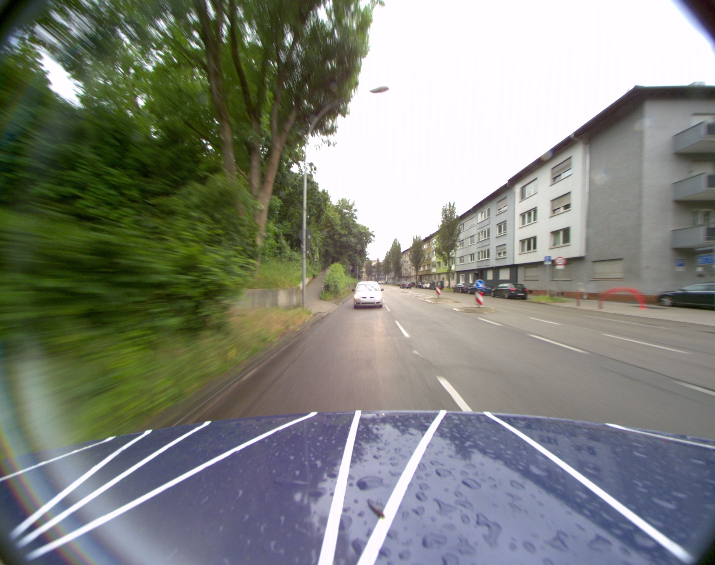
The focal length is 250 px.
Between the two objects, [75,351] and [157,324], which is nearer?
[75,351]

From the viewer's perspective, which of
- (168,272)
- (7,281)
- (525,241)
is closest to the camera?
(7,281)

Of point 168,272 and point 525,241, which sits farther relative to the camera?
point 525,241

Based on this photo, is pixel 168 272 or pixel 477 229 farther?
pixel 477 229

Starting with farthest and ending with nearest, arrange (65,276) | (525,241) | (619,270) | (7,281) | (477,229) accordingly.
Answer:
(477,229) > (525,241) > (619,270) > (65,276) > (7,281)

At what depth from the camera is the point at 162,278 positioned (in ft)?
12.2

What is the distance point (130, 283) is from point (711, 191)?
84.9 feet

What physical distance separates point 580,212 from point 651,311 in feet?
33.8

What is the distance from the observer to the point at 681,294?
44.9 ft

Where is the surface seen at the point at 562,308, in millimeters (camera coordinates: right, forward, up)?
(12217, 15108, -1357)

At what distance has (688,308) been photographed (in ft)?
45.0

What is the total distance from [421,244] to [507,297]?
4254 cm

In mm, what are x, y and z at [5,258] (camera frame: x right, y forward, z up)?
(-3315, 2352, 254)

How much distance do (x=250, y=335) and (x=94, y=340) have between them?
2755 millimetres

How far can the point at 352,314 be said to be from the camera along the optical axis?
12781 millimetres

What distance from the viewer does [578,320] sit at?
9663mm

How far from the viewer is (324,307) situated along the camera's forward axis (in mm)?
15331

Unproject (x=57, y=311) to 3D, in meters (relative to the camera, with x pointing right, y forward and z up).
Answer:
(-3.38, 2.81, -0.29)

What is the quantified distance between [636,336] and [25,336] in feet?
39.0

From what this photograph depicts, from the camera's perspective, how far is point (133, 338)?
3.12m

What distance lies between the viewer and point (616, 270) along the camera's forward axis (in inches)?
691

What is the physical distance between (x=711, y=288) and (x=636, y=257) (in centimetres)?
492

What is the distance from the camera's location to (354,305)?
672 inches
